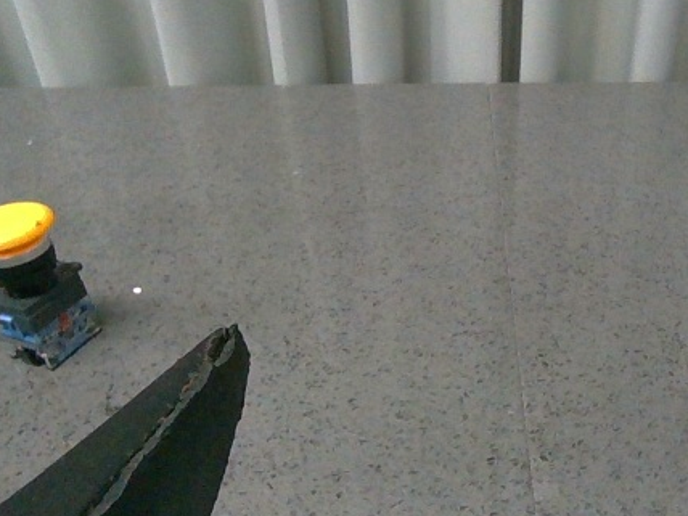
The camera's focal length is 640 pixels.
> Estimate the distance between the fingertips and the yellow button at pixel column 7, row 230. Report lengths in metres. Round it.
0.27
